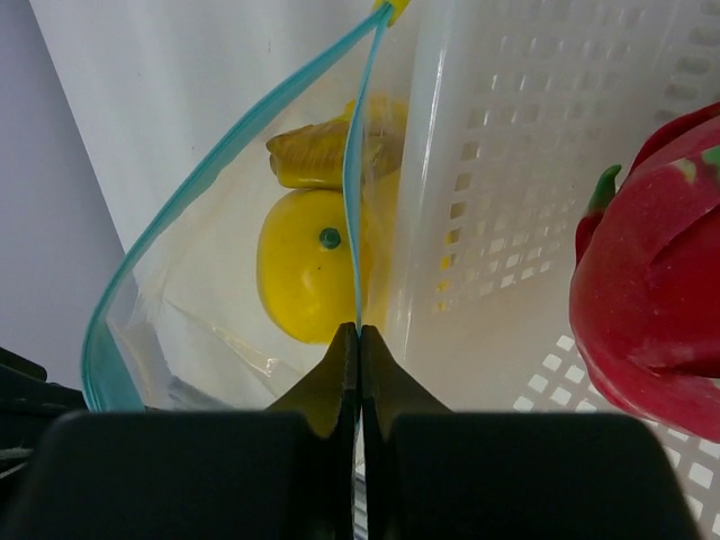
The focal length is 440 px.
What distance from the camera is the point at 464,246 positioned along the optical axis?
164 mm

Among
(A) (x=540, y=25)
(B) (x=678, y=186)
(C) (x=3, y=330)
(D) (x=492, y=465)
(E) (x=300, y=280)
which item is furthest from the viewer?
(C) (x=3, y=330)

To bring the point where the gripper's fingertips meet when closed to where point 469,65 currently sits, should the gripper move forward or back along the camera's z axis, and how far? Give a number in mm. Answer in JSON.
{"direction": "back", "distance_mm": 26}

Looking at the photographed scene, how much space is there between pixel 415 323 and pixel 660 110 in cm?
12.9

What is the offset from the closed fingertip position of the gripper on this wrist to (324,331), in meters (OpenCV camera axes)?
(-0.014, 0.003, 0.029)

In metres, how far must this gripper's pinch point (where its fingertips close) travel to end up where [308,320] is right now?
0.037

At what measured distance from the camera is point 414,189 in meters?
0.142

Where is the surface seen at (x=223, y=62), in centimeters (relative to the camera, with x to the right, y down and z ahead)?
(-11.3, -17.1, 35.1)

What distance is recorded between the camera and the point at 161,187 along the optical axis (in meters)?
0.511

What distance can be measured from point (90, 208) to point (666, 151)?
0.762 metres

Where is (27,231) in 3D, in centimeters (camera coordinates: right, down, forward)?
(-48.6, -6.3, 62.8)

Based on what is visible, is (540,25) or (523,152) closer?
(540,25)

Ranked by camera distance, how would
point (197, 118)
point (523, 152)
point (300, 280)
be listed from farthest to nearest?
point (197, 118) → point (300, 280) → point (523, 152)

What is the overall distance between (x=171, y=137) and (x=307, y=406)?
17.68 inches

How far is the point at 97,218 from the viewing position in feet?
2.268

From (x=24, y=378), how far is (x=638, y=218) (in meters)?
0.179

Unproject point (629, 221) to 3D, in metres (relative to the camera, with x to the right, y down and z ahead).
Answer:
(0.074, -0.015, 0.121)

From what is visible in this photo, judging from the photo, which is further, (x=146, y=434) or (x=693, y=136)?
(x=693, y=136)

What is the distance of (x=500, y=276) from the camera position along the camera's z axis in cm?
19.0

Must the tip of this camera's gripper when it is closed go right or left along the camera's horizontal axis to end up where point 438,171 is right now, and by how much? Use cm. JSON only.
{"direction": "right", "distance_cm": 2.5}

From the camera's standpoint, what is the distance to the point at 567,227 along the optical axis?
7.91 inches

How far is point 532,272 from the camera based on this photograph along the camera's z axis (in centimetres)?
20.5

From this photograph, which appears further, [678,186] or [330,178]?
[330,178]

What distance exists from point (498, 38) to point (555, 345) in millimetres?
136

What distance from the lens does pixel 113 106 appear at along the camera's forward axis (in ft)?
1.710

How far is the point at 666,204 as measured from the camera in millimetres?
111

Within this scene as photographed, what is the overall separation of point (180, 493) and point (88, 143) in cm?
73.4
